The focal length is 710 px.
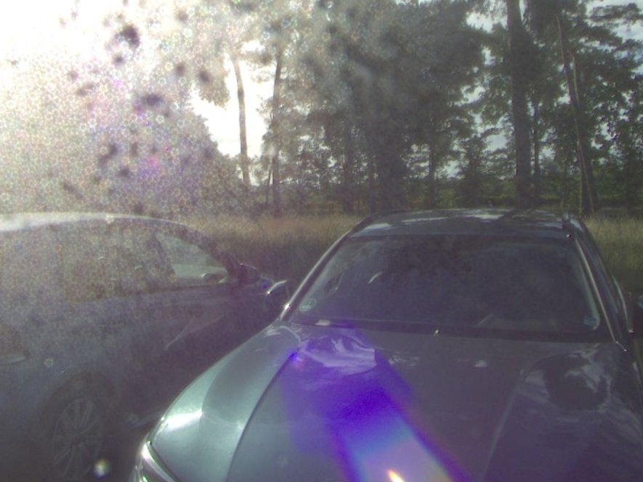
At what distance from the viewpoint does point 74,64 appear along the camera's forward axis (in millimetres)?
21287

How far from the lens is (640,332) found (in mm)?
3274

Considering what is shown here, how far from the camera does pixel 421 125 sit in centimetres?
1074

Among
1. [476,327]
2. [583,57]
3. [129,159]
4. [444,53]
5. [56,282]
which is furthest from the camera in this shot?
[583,57]

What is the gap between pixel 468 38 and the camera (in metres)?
8.22

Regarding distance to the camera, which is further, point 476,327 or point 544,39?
point 544,39

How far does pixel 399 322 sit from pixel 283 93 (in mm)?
50789

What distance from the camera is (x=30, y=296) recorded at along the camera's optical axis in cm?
352

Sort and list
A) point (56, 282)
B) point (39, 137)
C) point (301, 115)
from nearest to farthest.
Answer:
point (56, 282) < point (39, 137) < point (301, 115)

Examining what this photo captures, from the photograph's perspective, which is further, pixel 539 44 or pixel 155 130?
pixel 155 130

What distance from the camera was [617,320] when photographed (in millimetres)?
3196

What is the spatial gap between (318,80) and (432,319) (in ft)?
165

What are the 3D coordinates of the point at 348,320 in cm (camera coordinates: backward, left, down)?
(-447, -15, 47)

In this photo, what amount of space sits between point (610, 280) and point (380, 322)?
1.42 metres

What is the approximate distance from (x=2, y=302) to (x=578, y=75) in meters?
48.8

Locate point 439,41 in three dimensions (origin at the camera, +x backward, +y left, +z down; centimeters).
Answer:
(-844, -134, -221)

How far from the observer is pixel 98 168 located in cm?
2493

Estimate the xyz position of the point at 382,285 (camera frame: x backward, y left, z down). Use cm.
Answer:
(-453, -36, 26)

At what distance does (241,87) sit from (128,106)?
1583 centimetres

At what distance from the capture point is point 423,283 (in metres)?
4.39

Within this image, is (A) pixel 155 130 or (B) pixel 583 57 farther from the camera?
(B) pixel 583 57

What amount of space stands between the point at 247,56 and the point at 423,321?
401 centimetres

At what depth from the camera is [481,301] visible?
16.7 feet
